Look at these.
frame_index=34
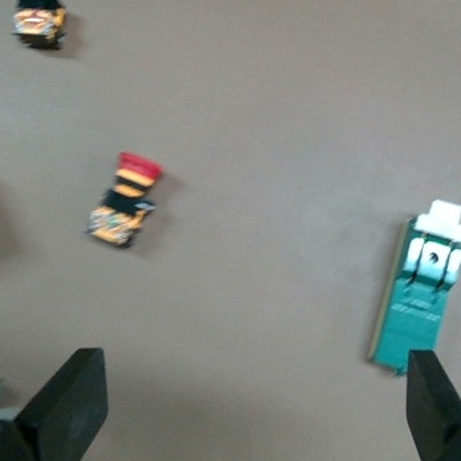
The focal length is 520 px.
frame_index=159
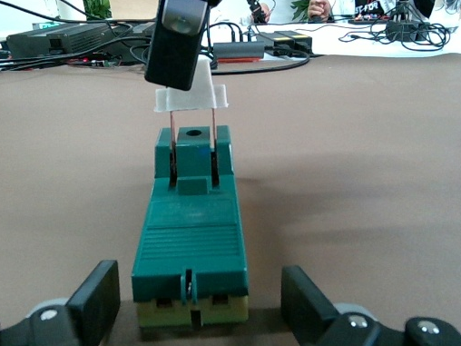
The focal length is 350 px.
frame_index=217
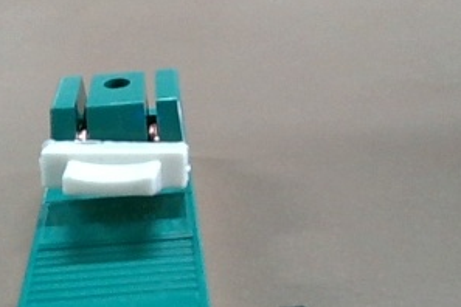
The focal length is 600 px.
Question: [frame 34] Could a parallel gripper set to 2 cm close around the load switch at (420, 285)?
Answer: No.

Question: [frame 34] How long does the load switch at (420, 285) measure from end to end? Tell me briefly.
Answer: Probably 13.9 cm.

